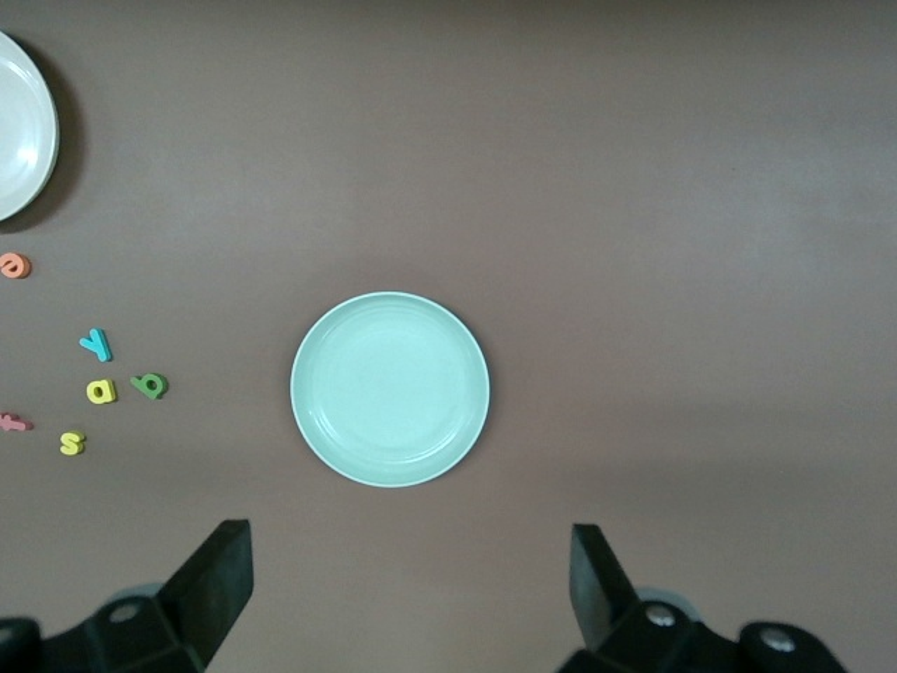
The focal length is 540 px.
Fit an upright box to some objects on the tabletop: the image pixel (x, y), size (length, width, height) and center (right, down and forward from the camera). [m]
- turquoise plate: [388, 389]; [0.195, 0.195, 0.018]; [-0.060, 0.056, 0.557] m

